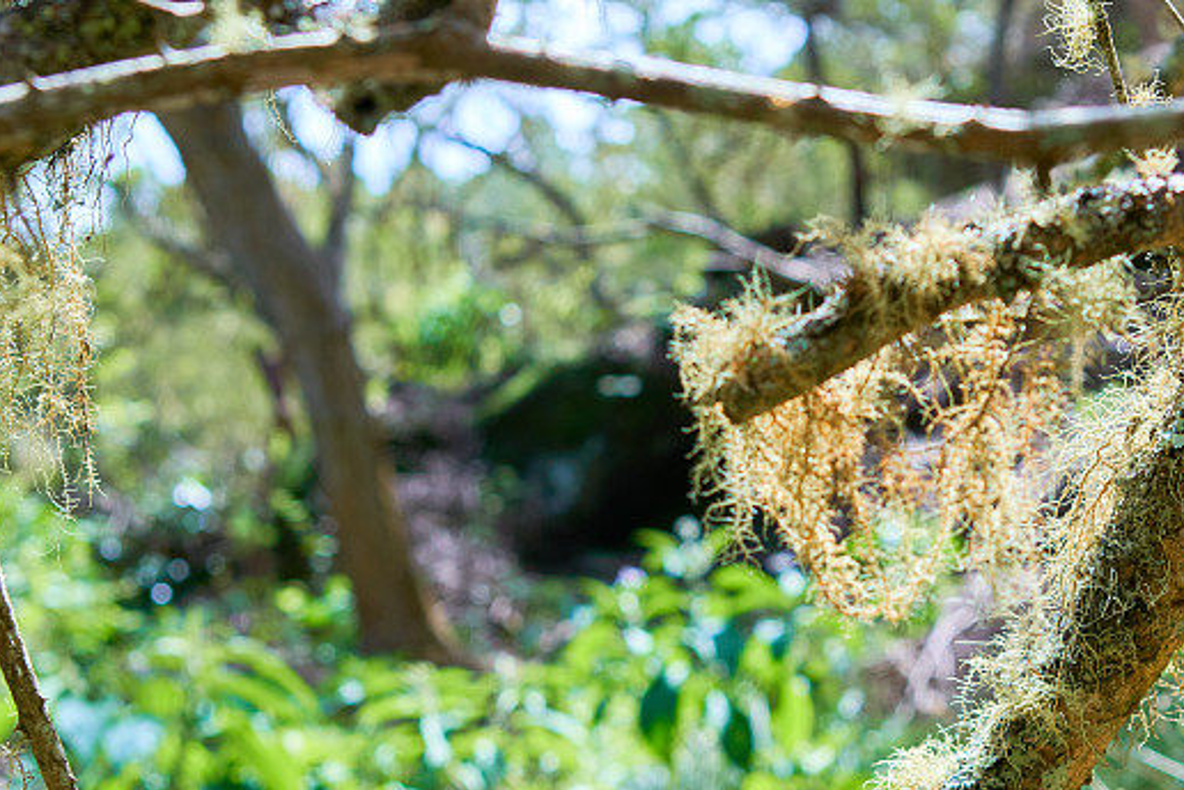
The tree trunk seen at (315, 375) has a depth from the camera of 342.5 centimetres.
